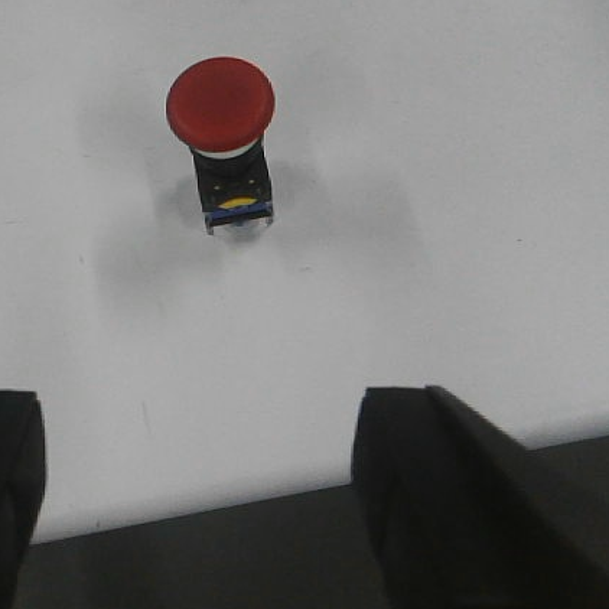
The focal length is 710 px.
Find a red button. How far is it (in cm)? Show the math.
Pixel: (220, 100)
Opposite edges: (166, 104), (273, 104)
Apparent size = 273 − 166 = 107 px
Actual size ≈ 3.8 cm
Depth = focal length × actual size ÷ apparent size = 710 × 3.8 ÷ 107 = 25.2 cm
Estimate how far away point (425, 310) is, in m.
0.291
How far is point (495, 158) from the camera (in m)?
0.315
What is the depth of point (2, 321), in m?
0.305
